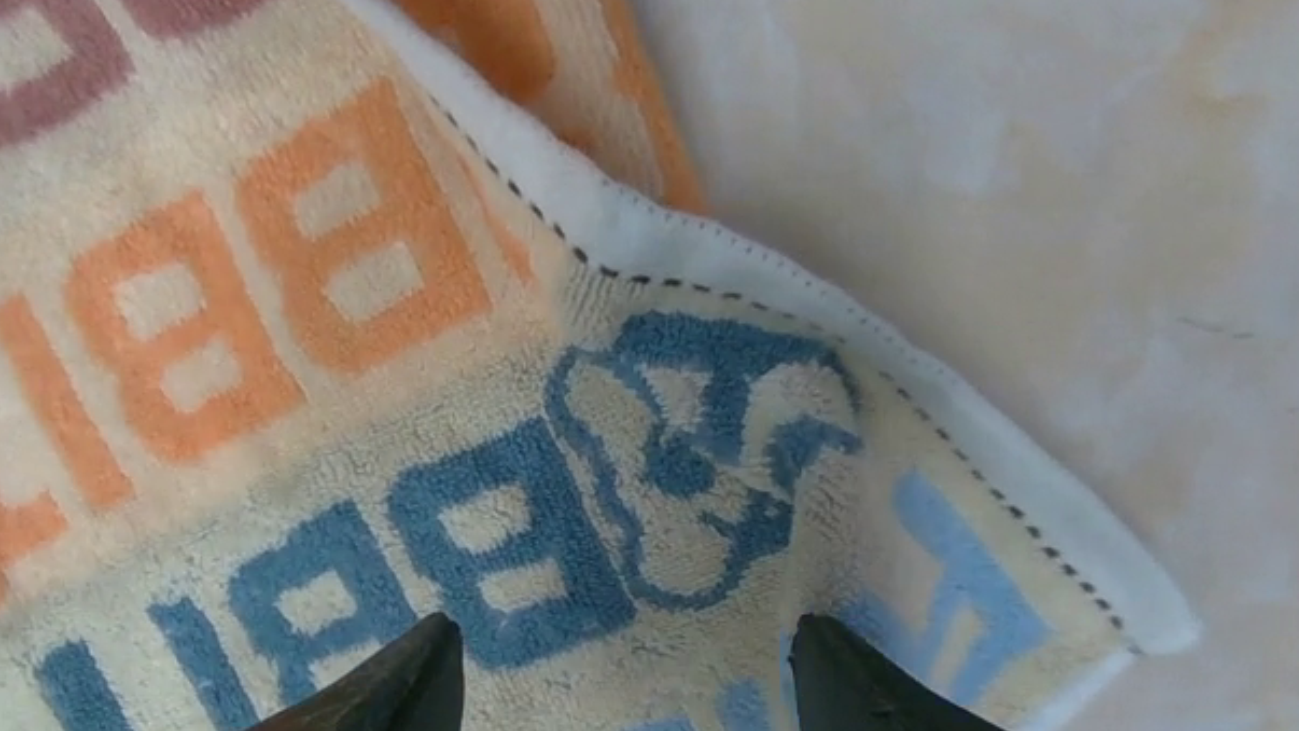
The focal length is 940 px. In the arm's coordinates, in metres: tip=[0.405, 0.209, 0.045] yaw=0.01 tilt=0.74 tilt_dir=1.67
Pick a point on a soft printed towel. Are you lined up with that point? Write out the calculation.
Soft printed towel: at (250, 369)
Spot straight below the gripper: (648, 596)
Gap right in the picture ≈ -0.074 m
Gap up in the picture ≈ 0.042 m
Picture right, in the arm's axes = (cos(yaw), sin(yaw)) = (cos(0.01), sin(0.01)) = (1.000, 0.010)
Picture up, in the arm's axes = (-sin(yaw), cos(yaw)) = (-0.010, 1.000)
Move = gap right × picture right + gap up × picture up = -0.074 × (1.000, 0.010) + 0.042 × (-0.010, 1.000) = (-0.074, 0.041) m
Target = tip + move = (0.405, 0.209) + (-0.074, 0.041) = (0.331, 0.250) m
Length of the move = √((-0.074)² + 0.041²) = 0.085 m
Lined up (within 0.02 m)? 0.085 ≥ 0.02, so no
